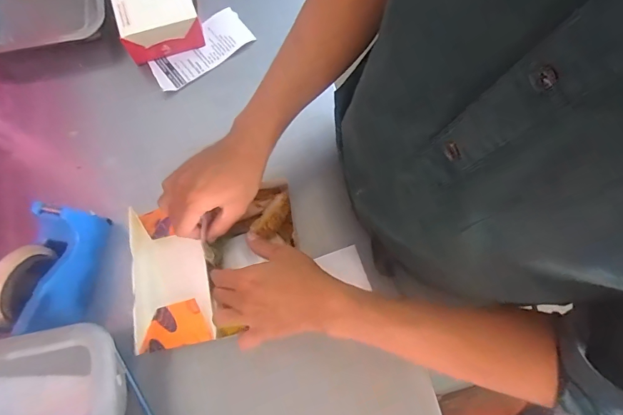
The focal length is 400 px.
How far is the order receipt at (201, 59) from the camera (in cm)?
61.9
